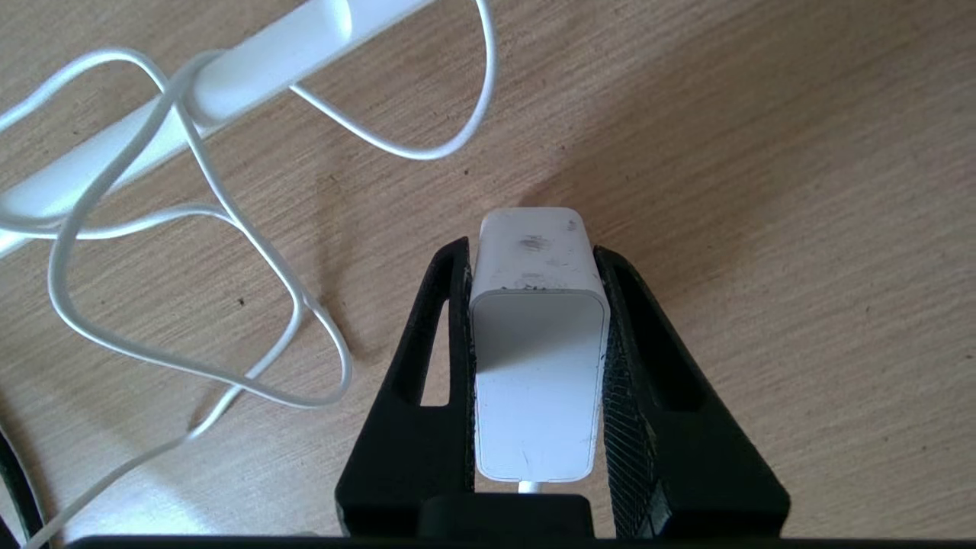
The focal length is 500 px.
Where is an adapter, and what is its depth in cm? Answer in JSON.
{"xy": [538, 335], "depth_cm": 10.4}
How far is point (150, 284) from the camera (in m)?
0.17
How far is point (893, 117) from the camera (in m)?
0.13
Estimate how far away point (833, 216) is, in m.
0.13
